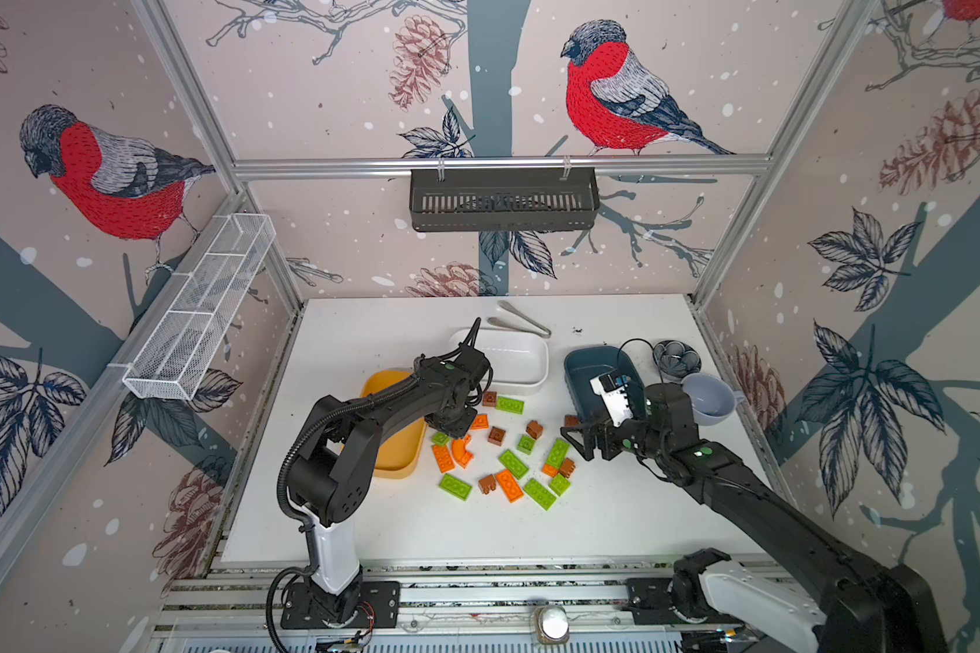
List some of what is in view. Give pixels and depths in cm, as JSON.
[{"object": "metal tongs", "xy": [515, 318], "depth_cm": 121.4}, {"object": "round silver button", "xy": [552, 621], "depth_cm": 63.5}, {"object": "white wire mesh shelf", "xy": [198, 305], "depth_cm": 80.6}]
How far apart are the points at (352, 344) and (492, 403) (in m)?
0.44
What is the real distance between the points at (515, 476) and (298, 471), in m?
0.51
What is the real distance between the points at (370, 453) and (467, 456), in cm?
44.6
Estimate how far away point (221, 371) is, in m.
0.95
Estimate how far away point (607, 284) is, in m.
1.28
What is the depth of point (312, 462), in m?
0.51
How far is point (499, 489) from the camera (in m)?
0.88
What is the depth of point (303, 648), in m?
0.71
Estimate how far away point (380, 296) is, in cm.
128.3
